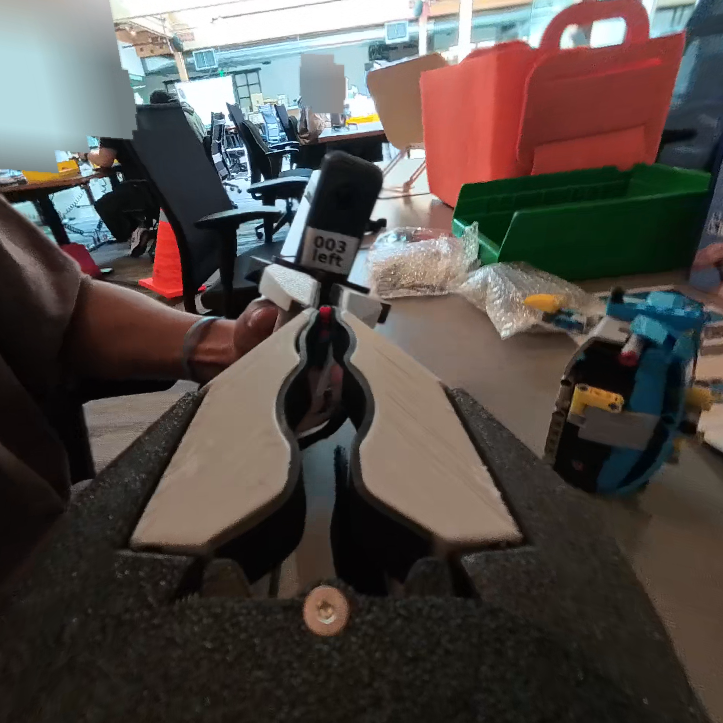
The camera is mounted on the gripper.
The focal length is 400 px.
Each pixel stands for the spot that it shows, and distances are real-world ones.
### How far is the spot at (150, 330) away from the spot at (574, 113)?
0.680m

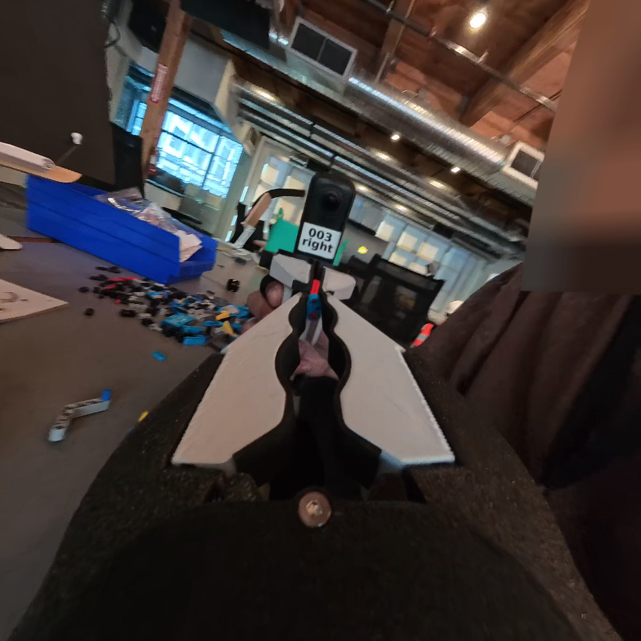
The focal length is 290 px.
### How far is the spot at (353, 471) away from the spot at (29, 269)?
0.522m

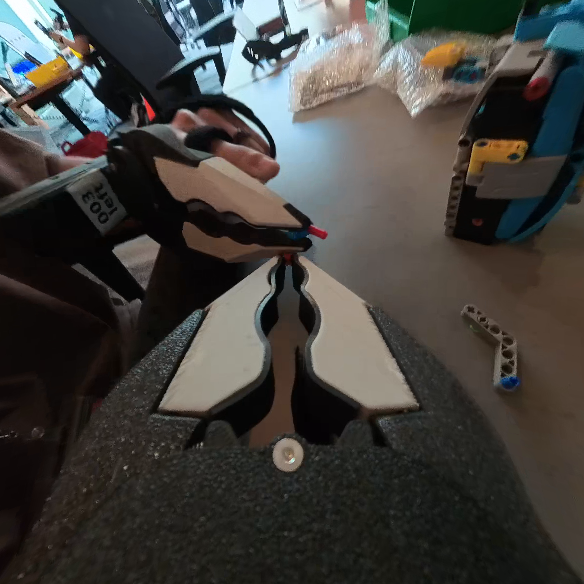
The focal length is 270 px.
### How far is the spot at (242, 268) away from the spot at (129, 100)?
3.709m

